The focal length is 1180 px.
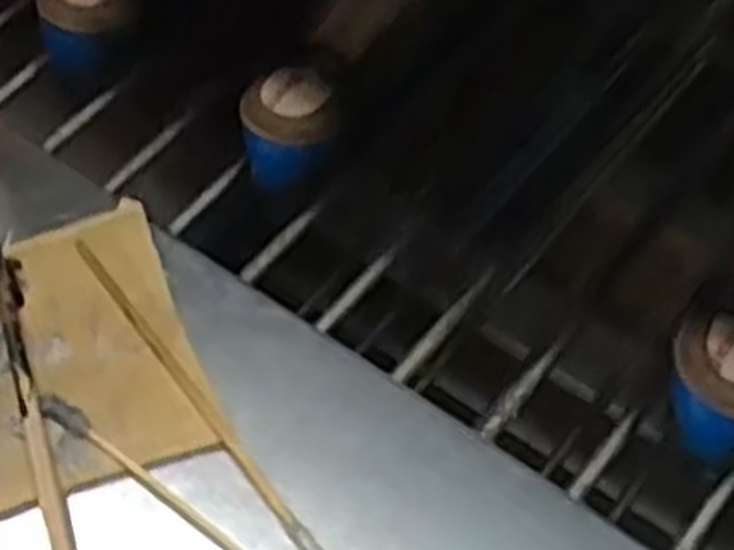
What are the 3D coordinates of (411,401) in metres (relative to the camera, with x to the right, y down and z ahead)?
(0.026, 0.073, 0.677)

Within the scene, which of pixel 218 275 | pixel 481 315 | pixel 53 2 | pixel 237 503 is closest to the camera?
pixel 237 503

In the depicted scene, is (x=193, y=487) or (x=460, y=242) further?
(x=460, y=242)

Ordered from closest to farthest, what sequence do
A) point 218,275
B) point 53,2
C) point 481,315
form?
point 218,275
point 53,2
point 481,315

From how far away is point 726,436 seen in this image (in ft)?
2.117

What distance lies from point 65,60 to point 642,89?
56.7cm

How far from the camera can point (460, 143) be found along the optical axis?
1116 millimetres

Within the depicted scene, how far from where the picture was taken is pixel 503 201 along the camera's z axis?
1164mm

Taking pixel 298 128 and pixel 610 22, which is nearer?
pixel 298 128

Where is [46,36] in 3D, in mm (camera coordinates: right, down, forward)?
(-234, -174, 861)

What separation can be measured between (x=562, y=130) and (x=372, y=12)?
1.305ft

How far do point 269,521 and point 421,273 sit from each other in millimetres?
538

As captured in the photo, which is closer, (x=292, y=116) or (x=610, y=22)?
(x=292, y=116)

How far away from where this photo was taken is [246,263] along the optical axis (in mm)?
782

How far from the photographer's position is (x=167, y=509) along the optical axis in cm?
63.8

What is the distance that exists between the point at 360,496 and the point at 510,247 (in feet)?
1.775

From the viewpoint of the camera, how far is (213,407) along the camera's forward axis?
0.669m

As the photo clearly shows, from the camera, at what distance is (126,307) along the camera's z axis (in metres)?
0.705

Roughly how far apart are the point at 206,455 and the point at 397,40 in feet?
1.125

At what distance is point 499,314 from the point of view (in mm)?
1096

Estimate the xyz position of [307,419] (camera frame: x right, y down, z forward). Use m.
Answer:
(-0.034, 0.082, 0.664)

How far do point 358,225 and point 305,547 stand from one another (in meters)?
0.480

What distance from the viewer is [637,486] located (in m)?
0.974
